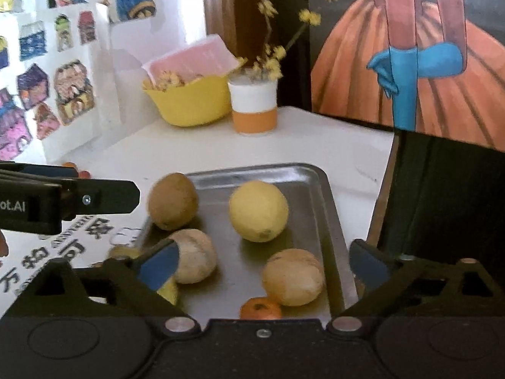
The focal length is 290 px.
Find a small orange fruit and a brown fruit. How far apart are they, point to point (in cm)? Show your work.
Small orange fruit: at (261, 309), depth: about 18.4 cm
Brown fruit: at (172, 201), depth: about 28.3 cm
Gap in the image plane: about 11.4 cm
Depth gap = 28.3 - 18.4 = 9.9 cm
Distance = sqrt(gap in the image plane^2 + depth gap^2) = sqrt(11.4^2 + 9.9^2) = 15.1 cm
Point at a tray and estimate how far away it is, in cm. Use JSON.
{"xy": [331, 216], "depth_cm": 27.2}
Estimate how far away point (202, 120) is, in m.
0.522
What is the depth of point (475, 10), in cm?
45.2
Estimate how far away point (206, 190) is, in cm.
36.3
